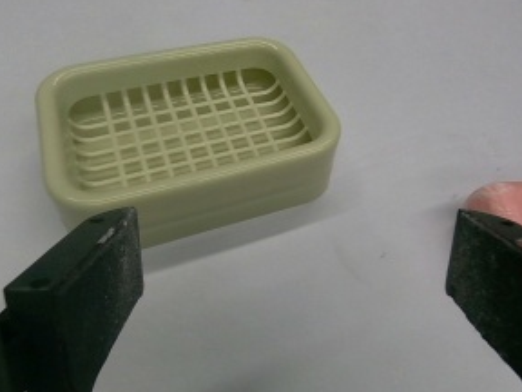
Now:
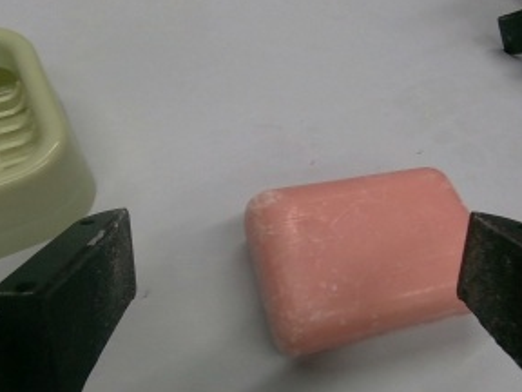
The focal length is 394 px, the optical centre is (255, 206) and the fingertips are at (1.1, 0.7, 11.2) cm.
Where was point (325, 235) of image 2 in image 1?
out of view
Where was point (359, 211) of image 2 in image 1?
out of view
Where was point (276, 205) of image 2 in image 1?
[508, 194]
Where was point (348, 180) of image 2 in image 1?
out of view
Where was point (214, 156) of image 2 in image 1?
[417, 156]
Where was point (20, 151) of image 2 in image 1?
[283, 133]
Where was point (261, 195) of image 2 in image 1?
[493, 185]
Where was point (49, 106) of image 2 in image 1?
[321, 101]
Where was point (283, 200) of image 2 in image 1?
[513, 190]
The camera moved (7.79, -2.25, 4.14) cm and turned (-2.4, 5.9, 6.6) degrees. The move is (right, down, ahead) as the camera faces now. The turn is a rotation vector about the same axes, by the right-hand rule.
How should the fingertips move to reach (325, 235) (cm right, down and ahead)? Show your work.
Match in image 1: out of view, so can't triangulate
Depth by eye ≈ 12.2 cm
Right of the camera = (x − centre x) × depth ÷ focal length = (325 − 255) × 12.2 ÷ 394 = 2.2 cm
Down from the camera = (y − centre y) × depth ÷ focal length = (235 − 206) × 12.2 ÷ 394 = 0.9 cm
Offset = (right, down, depth) − fingertips = (2.2, 0.9, 12.2) − (1.1, 0.7, 11.2) = (1.1, 0.2, 1.0) cm
Between the fingers? maybe
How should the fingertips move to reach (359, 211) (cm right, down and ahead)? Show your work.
Match in image 1: out of view, so can't triangulate
Depth by eye ≈ 12.8 cm
Right of the camera = (x − centre x) × depth ÷ focal length = (359 − 255) × 12.8 ÷ 394 = 3.4 cm
Down from the camera = (y − centre y) × depth ÷ focal length = (211 − 206) × 12.8 ÷ 394 = 0.2 cm
Offset = (right, down, depth) − fingertips = (3.4, 0.2, 12.8) − (1.1, 0.7, 11.2) = (2.3, -0.5, 1.6) cm
Between the fingers? no
